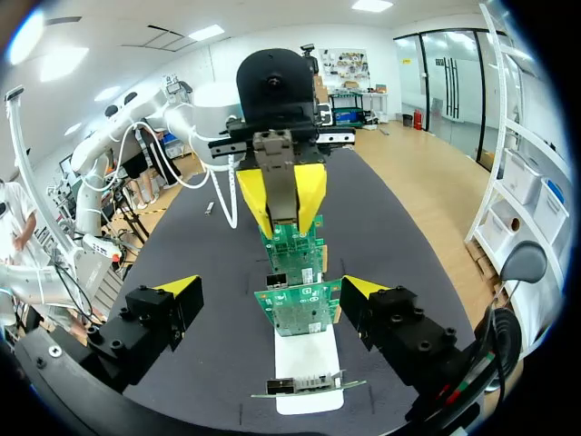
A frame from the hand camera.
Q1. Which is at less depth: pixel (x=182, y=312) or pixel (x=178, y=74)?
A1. Measured from the camera, the closer of pixel (x=182, y=312) and pixel (x=178, y=74) is pixel (x=182, y=312).

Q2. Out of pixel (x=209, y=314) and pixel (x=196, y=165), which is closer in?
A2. From the camera's viewpoint, the closer of pixel (x=209, y=314) and pixel (x=196, y=165) is pixel (x=209, y=314).

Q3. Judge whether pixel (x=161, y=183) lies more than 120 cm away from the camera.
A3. Yes.

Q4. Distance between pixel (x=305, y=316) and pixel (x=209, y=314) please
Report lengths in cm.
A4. Measured point to point, pixel (x=305, y=316) and pixel (x=209, y=314) are 19 cm apart.

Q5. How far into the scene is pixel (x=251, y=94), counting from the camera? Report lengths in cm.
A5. Relative to the camera, pixel (x=251, y=94) sits at a depth of 15 cm.

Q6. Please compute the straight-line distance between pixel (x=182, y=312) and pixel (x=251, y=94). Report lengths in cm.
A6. A straight line from pixel (x=182, y=312) to pixel (x=251, y=94) would be 17 cm long.

